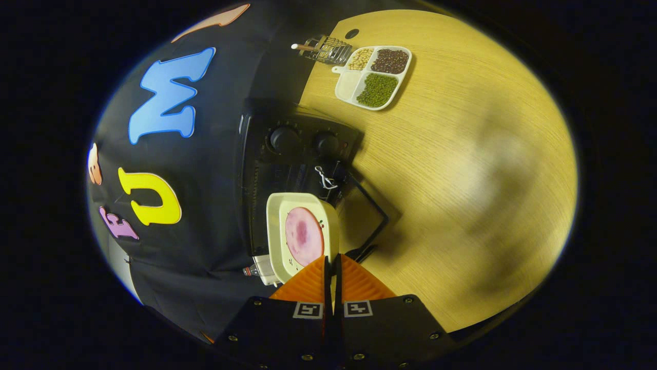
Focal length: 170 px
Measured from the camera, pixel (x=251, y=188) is 23.3cm away.
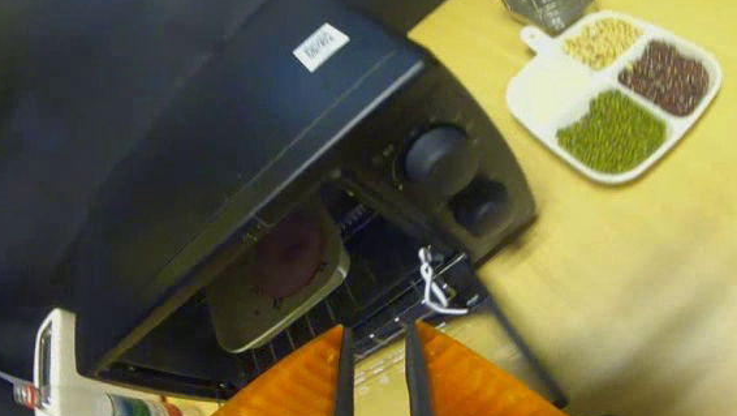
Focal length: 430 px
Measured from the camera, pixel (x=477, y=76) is 40.6cm away.
